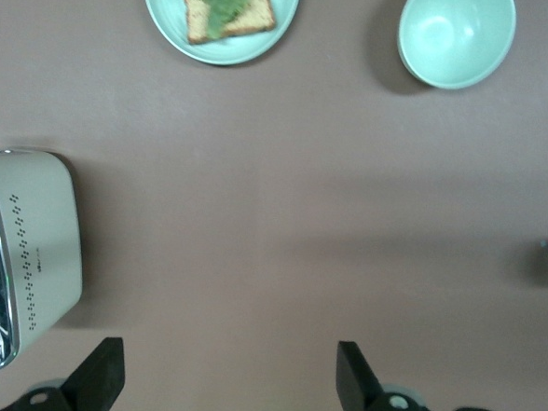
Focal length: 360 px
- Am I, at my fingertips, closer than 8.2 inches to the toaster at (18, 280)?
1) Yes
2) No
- 2
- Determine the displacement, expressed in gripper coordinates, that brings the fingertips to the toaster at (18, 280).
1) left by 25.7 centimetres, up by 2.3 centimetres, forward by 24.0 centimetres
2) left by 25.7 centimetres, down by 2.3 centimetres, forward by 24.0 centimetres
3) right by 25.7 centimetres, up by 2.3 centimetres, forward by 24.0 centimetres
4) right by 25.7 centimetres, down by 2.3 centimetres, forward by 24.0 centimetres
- 2
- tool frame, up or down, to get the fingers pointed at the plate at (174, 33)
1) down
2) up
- 2
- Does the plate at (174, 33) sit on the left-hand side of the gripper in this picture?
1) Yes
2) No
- 1
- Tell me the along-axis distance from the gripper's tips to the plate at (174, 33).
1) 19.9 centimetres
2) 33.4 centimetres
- 2
